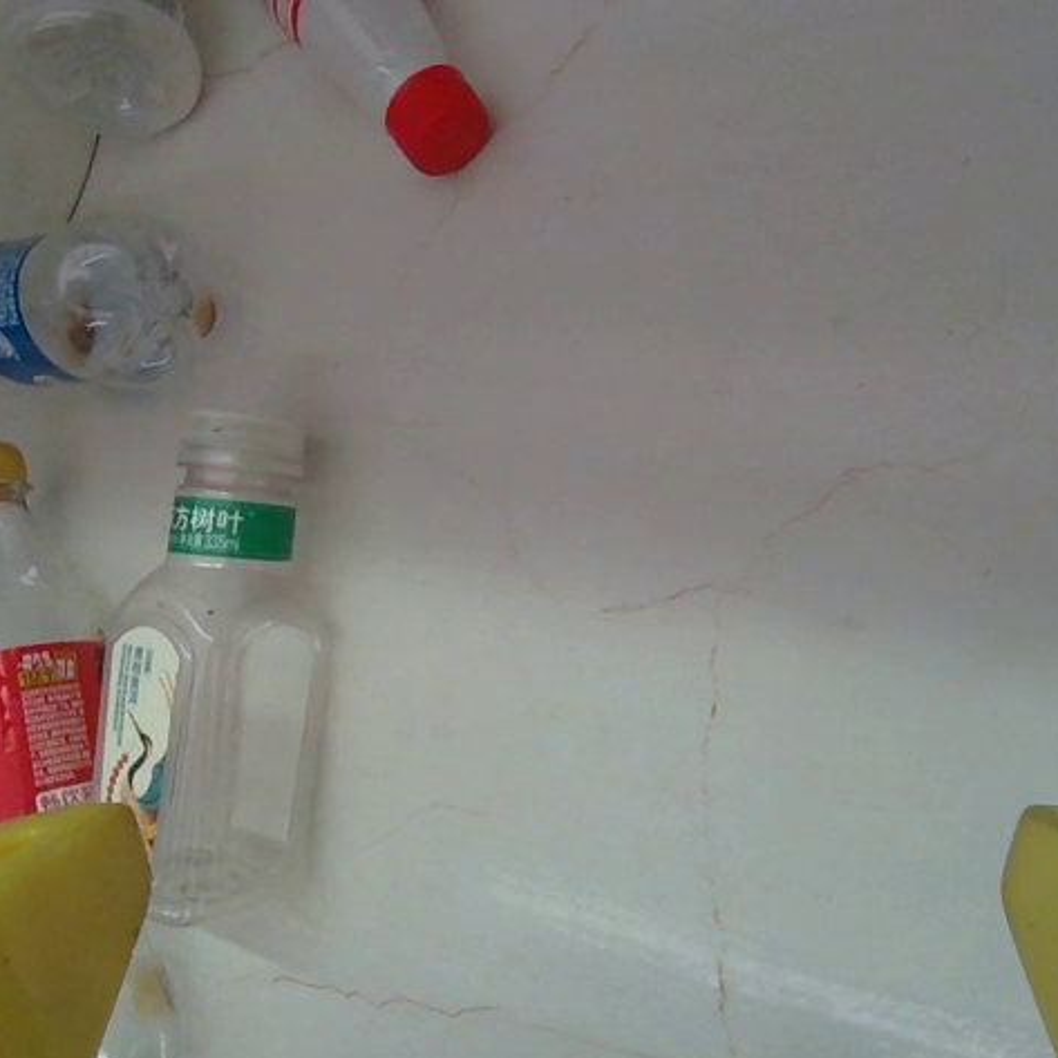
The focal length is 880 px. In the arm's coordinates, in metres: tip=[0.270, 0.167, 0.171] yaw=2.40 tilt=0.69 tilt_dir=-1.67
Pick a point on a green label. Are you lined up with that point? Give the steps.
Green label: at (206, 526)
Going straight down, the gripper lands at: (834, 703)
Offset right in the image ≈ -0.188 m
Offset up in the image ≈ 0.049 m
Image right, in the arm's axes = (cos(yaw), sin(yaw)) = (cos(2.40), sin(2.40)) = (-0.737, 0.675)
Image up, in the arm's axes = (-sin(yaw), cos(yaw)) = (-0.675, -0.737)
Move = offset right × image right + offset up × image up = -0.188 × (-0.737, 0.675) + 0.049 × (-0.675, -0.737) = (0.105, -0.163) m
Target = tip + move = (0.270, 0.167) + (0.105, -0.163) = (0.375, 0.004) m
Distance to move = √(0.105² + (-0.163)²) = 0.194 m
Lined up (within 0.02 m)? 0.194 ≥ 0.02, so no
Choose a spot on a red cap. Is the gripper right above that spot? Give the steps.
Red cap: at (437, 117)
Going straight down, the gripper lands at: (834, 703)
Offset right in the image ≈ -0.113 m
Offset up in the image ≈ 0.177 m
Image right, in the arm's axes = (cos(yaw), sin(yaw)) = (cos(2.40), sin(2.40)) = (-0.737, 0.675)
Image up, in the arm's axes = (-sin(yaw), cos(yaw)) = (-0.675, -0.737)
Move = offset right × image right + offset up × image up = -0.113 × (-0.737, 0.675) + 0.177 × (-0.675, -0.737) = (-0.036, -0.207) m
Target = tip + move = (0.270, 0.167) + (-0.036, -0.207) = (0.234, -0.040) m
Distance to move = √((-0.036)² + (-0.207)²) = 0.210 m
Lined up (within 0.02 m)? 0.210 ≥ 0.02, so no
